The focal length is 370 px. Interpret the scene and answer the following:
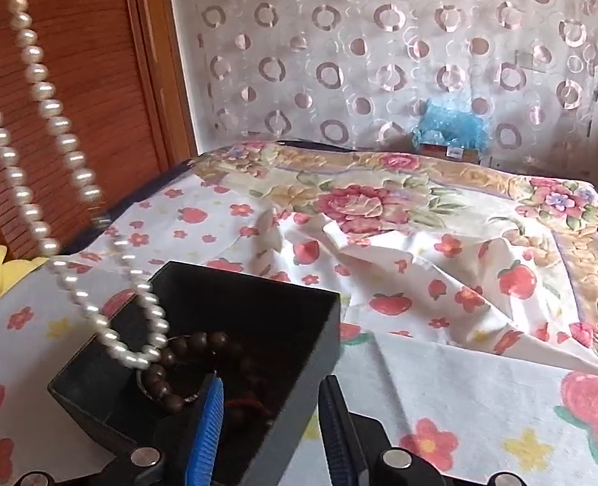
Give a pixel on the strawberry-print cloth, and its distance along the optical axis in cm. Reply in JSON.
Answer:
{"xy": [485, 432], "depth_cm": 18.2}

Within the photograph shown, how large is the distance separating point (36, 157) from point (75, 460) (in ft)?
2.899

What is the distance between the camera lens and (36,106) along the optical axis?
2.445ft

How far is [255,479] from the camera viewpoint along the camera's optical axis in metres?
0.132

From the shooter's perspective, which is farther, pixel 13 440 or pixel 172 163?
pixel 172 163

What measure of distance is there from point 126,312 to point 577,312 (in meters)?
0.809

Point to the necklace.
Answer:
(45,89)

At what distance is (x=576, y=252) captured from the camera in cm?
78.7

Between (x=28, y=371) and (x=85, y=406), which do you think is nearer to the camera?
(x=85, y=406)

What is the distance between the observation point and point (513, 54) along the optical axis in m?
1.438

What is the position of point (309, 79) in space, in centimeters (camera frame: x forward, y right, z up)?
(188.5, 7.0, 89.0)

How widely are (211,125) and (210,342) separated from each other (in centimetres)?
218.8

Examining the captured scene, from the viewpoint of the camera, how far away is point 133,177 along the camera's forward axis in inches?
45.13

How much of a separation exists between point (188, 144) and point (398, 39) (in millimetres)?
1381

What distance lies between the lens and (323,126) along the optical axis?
2013 millimetres

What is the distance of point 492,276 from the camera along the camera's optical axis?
622 millimetres

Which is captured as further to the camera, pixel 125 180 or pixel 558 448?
pixel 125 180

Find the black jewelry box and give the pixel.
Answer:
[303,347]

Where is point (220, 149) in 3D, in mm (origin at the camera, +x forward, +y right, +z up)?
(1384, -293, 362)

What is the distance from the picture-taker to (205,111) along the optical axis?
2.165 metres

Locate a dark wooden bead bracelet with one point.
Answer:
(164,371)
